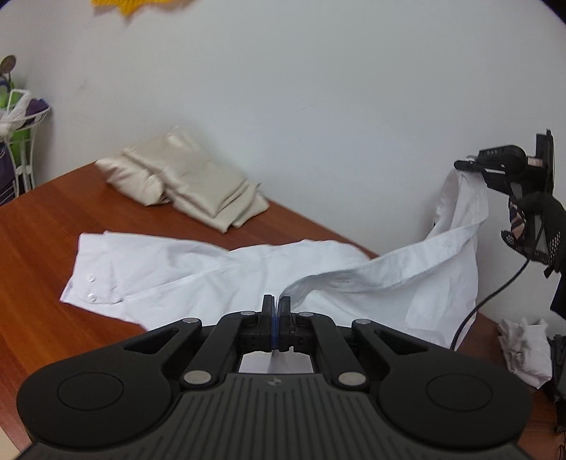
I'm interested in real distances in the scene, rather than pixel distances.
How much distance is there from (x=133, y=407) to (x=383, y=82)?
0.57 metres

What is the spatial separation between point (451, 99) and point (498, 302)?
567mm

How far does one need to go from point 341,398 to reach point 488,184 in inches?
17.16

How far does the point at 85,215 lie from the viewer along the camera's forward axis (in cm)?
36.9

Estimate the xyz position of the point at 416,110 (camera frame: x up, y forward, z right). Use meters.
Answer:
(0.250, 0.432, 0.273)

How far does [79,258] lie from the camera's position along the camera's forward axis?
0.990 feet

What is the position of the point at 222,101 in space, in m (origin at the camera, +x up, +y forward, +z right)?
(0.310, 0.547, -0.130)

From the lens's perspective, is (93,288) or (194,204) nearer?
(93,288)

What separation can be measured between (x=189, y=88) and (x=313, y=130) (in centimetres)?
32.6

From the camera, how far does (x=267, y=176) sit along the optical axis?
0.60 m

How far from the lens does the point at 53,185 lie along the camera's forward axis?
1.264 ft

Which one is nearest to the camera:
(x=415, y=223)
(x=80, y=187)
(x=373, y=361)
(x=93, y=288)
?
(x=373, y=361)

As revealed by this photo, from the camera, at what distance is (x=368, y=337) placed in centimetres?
8.4

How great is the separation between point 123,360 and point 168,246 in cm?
30.7

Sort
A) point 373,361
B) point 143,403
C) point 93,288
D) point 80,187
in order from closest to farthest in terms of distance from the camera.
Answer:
point 143,403 < point 373,361 < point 93,288 < point 80,187

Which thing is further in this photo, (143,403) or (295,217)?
(295,217)

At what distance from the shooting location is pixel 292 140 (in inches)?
21.50

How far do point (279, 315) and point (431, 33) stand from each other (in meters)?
0.57

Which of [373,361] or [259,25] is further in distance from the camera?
[259,25]

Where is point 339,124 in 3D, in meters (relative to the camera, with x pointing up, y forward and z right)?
(0.227, 0.500, 0.124)

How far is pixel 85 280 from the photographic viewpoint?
0.941 feet

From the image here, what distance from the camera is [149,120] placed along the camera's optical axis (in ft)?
2.06

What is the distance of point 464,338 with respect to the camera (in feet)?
1.50
